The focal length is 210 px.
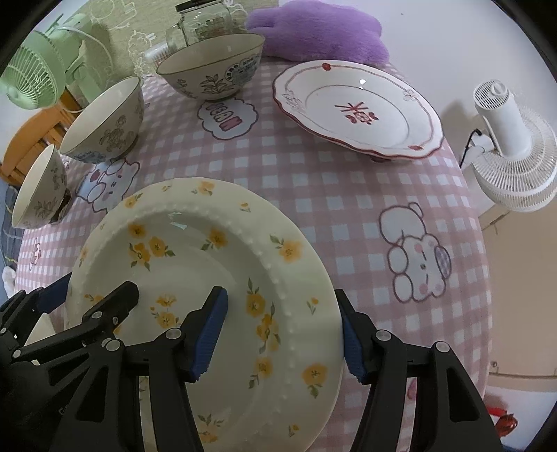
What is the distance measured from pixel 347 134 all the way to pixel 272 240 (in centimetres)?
14.3

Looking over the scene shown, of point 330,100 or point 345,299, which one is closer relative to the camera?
point 345,299

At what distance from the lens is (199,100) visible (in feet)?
0.740

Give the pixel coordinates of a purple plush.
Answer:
(320, 31)

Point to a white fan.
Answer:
[515,146]

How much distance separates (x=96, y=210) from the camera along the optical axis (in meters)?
0.178

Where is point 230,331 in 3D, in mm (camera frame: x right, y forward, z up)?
(-28, 120, -57)

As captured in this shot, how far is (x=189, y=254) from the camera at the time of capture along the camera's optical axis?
0.135 meters

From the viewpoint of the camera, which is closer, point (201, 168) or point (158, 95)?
point (201, 168)

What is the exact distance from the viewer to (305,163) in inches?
6.83

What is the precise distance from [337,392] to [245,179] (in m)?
0.162

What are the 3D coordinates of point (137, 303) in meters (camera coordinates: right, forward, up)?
(-0.103, 0.130, -0.048)

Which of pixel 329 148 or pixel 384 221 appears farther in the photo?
pixel 329 148

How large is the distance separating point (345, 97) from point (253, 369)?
0.896 feet

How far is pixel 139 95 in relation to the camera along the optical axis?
15.6 cm

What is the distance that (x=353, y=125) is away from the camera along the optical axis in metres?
0.185

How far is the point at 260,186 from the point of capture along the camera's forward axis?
0.551ft

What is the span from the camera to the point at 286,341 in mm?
92

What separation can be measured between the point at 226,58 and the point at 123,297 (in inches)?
8.38
